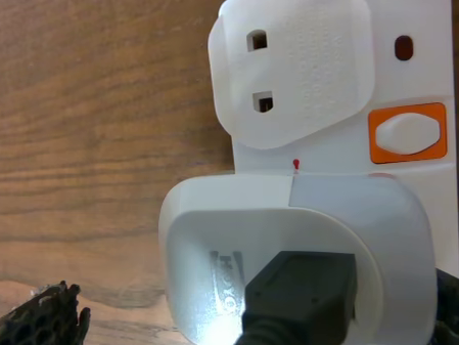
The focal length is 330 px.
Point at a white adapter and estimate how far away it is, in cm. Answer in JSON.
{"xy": [333, 66], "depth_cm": 9.2}
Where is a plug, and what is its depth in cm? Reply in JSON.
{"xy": [302, 291], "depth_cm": 5.6}
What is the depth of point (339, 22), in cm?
9.0
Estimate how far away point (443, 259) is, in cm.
10.0
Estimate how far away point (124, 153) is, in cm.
16.1
